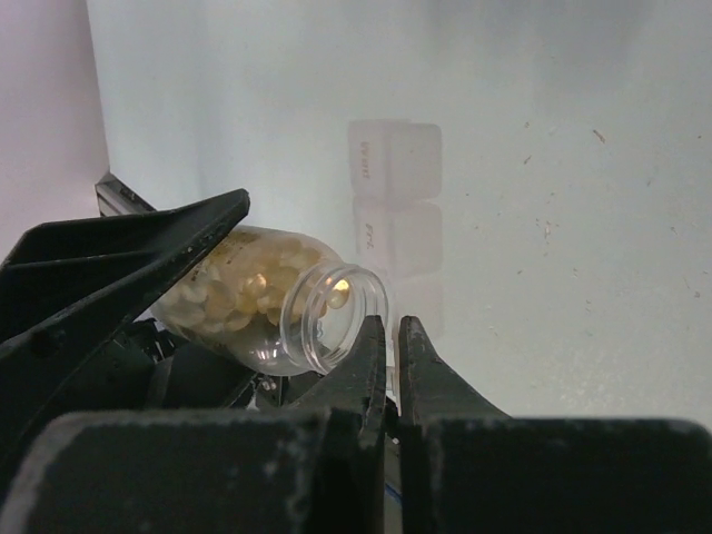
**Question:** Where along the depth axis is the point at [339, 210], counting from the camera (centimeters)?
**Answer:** 35.2cm.

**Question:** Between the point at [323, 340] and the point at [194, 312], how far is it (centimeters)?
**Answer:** 5.3cm.

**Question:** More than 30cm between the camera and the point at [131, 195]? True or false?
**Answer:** True.

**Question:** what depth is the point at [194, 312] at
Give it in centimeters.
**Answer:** 18.1cm.

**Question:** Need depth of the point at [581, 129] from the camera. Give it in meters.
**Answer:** 0.215m.

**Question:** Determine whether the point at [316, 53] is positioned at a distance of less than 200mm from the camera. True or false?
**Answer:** False.

